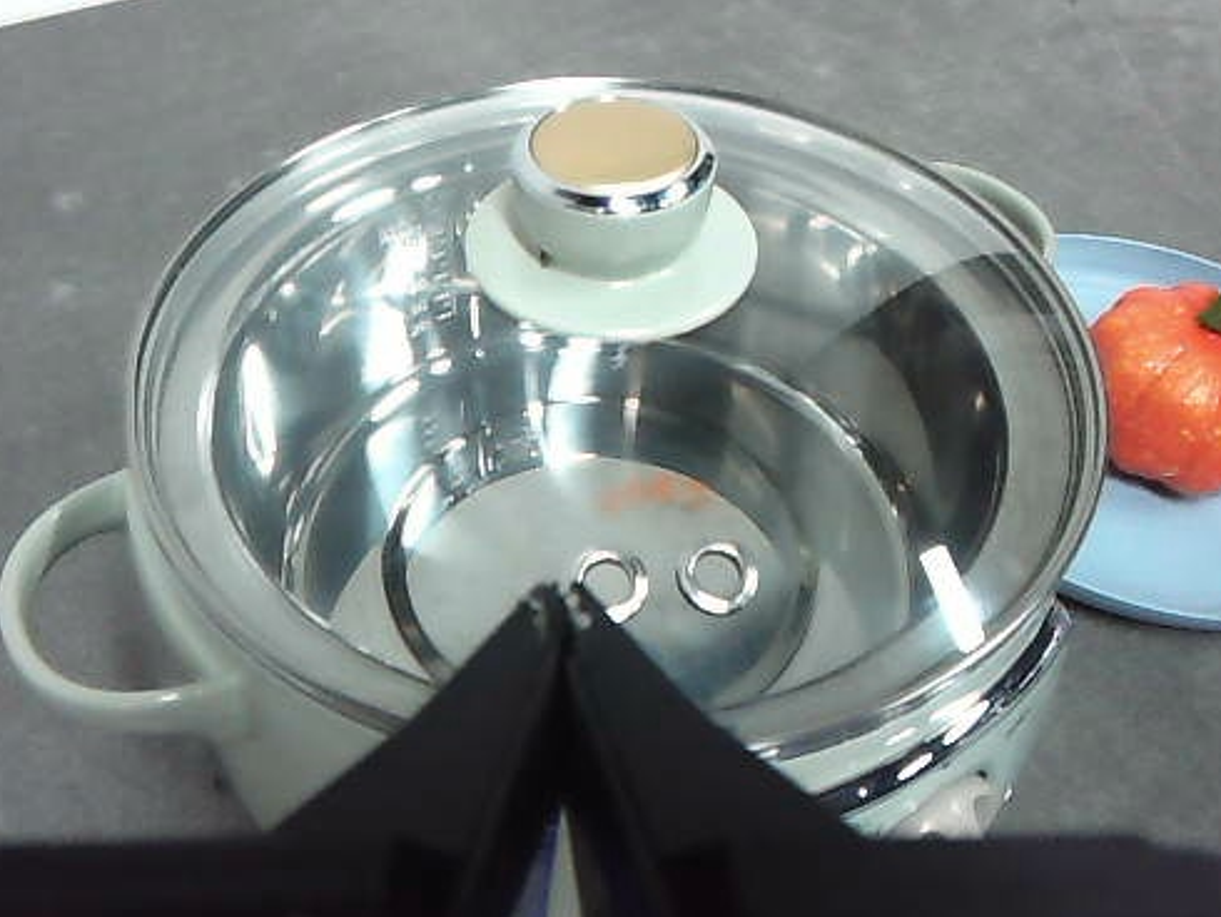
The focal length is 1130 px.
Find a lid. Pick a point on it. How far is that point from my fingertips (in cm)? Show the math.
Where the fingertips would meet: at (568, 664), depth ≈ 12.3 cm
Lid: at (821, 479), depth ≈ 36.2 cm
Ahead = object depth - fingertip depth = 36.2 - 12.3 = 23.9 cm
Right of the fingertips ≈ 8.3 cm
Down from the fingertips ≈ -0.2 cm
Total distance = sqrt(ahead^2 + right^2 + down^2) = sqrt(23.9^2 + 8.3^2 + (-0.2)^2) = 25.3 cm
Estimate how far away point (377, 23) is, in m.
0.691
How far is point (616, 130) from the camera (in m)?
0.255
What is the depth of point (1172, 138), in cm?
59.4
